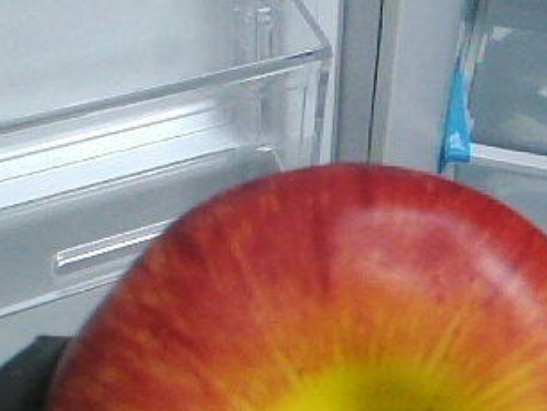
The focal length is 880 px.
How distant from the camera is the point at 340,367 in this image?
0.304 ft

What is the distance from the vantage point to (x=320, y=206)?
99 millimetres

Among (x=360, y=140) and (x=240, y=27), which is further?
(x=360, y=140)

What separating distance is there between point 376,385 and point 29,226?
0.979 feet

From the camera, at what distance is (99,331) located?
99 mm

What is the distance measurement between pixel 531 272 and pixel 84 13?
307 mm

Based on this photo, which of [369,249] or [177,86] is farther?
[177,86]

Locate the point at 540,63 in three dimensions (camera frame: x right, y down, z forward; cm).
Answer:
(33.4, -17.9, 108.6)

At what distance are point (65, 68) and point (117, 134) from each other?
0.139 ft

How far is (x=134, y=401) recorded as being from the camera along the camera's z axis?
3.65 inches

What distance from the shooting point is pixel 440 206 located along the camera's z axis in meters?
0.099

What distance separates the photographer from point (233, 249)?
0.097 metres

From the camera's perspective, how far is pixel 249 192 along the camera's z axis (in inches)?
4.08

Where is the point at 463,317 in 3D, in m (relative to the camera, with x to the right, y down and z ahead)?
(0.020, 0.012, 0.093)

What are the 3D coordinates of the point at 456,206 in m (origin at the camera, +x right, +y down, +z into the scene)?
(0.021, 0.000, 0.099)

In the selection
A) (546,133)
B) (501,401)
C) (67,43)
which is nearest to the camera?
(501,401)

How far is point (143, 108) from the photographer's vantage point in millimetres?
401

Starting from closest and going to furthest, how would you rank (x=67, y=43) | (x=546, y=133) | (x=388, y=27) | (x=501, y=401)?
1. (x=501, y=401)
2. (x=67, y=43)
3. (x=388, y=27)
4. (x=546, y=133)

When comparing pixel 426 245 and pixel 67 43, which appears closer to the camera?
pixel 426 245

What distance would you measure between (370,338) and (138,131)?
1.090 ft

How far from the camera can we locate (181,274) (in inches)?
3.81
